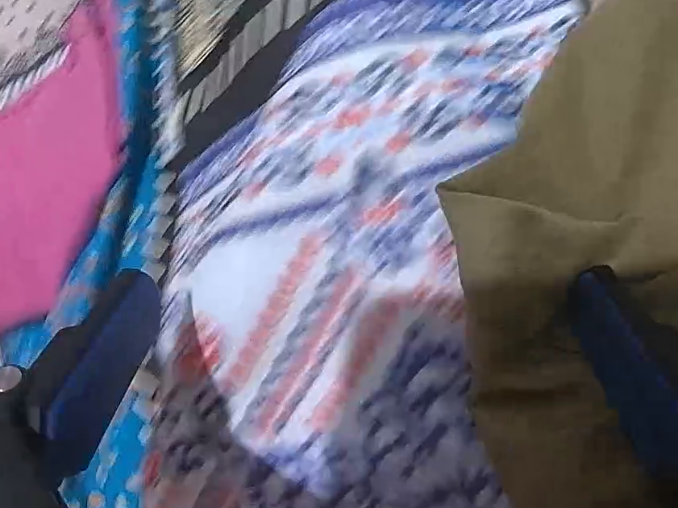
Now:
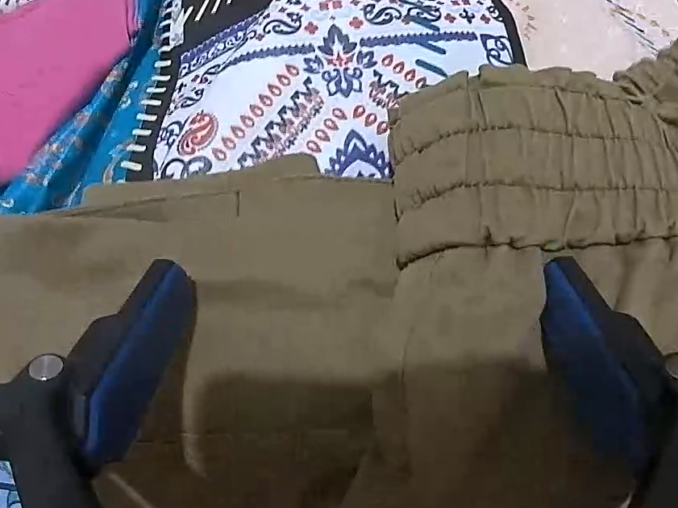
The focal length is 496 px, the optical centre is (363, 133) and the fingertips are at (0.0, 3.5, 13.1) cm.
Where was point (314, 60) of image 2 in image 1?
[341, 218]
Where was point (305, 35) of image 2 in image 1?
[322, 180]
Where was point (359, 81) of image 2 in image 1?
[414, 243]
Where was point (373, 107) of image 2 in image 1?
[440, 282]
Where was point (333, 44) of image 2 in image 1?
[366, 188]
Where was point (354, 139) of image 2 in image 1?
[421, 343]
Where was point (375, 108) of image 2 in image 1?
[442, 283]
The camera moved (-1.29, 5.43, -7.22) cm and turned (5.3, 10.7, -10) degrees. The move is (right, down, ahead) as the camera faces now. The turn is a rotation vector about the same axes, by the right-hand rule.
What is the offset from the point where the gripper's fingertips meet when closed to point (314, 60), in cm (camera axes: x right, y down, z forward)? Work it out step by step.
In image 1: (341, 218)
Lens distortion: small
With the camera's turn undone = (341, 218) rotated by (-5.3, -10.7, 10) degrees = (226, 256)
Disparity in y = 256 - 60 = 196 px
Pixels from centre = 256 - 133 = 123 px
Depth = (focal length * move down - pixels from centre * move ahead) / disparity = (496 * 5.43 - 123 * (-7.22)) / 196 = (2693.28 - (-888.06)) / 196 = 3581.34 / 196 = 18.3 cm
Right of the camera = (x - centre x) * depth / focal length = (314 - 363) * 18.3 / 496 = -1.8 cm
Down from the camera = (y - centre y) * depth / focal length = (60 - 133) * 18.3 / 496 = -2.7 cm
From the fingertips = (right, down, depth) - fingertips = (-1.8, -2.7, 18.3) - (0.0, 3.5, 13.1) = (-1.8, -6.2, 5.2) cm
Between the fingers? no
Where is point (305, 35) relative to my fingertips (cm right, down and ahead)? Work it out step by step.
In image 1: (322, 180)
Lens distortion: small
With the camera's turn undone = (322, 180) rotated by (-5.3, -10.7, 10) degrees = (213, 213)
Disparity in y = 213 - 35 = 178 px
Pixels from centre = 213 - 133 = 80 px
Depth = (focal length * move down - pixels from centre * move ahead) / disparity = (496 * 5.43 - 80 * (-7.22)) / 178 = (2693.28 - (-577.6)) / 178 = 3270.88 / 178 = 18.4 cm
Right of the camera = (x - centre x) * depth / focal length = (305 - 363) * 18.4 / 496 = -2.2 cm
Down from the camera = (y - centre y) * depth / focal length = (35 - 133) * 18.4 / 496 = -3.6 cm
From the fingertips = (right, down, depth) - fingertips = (-2.2, -3.6, 18.4) - (0.0, 3.5, 13.1) = (-2.2, -7.1, 5.3) cm
Between the fingers? no
